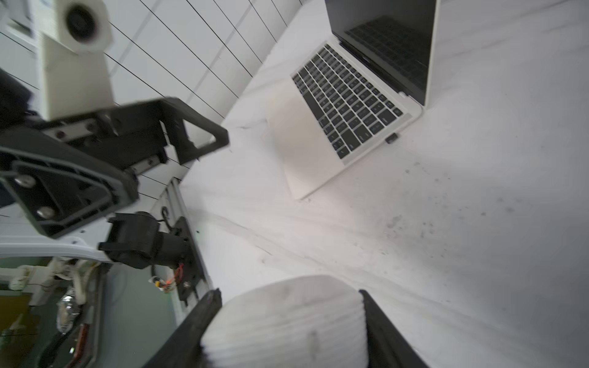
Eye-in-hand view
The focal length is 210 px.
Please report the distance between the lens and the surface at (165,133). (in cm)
20.2 centimeters.
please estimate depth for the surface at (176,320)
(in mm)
404 millimeters.
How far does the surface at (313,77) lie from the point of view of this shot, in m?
0.443 meters.
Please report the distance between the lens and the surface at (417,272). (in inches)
8.4 inches.
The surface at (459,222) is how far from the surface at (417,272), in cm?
6.4 centimeters.
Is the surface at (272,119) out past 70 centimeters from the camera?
No.
